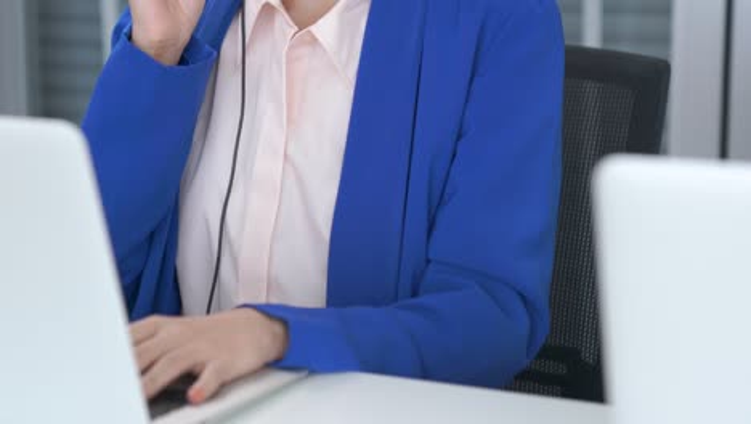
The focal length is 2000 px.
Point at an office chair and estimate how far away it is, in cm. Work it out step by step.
Pixel: (589, 137)
Edges: (557, 394), (618, 53)
Size in pixels = sqrt((618 - 557)**2 + (394 - 53)**2) = 346 px
True size ~ 40.0 cm
Distance from the camera = focal length * true size / size in pixels = 2000 * 40.0 / 346 = 231.2 cm
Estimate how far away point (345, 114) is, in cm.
216.8
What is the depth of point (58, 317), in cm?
129.8
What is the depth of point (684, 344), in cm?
118.3
